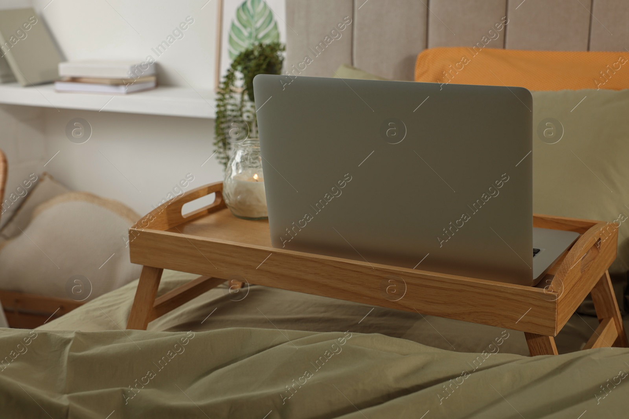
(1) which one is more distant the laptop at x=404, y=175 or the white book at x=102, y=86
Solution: white book
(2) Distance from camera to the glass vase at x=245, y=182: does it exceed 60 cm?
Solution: yes
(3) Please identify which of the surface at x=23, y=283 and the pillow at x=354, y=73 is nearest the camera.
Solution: pillow at x=354, y=73
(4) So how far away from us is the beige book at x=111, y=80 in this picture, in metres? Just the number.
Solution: 2.059
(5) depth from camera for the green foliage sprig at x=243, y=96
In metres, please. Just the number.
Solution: 1.907
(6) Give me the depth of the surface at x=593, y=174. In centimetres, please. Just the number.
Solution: 139.0
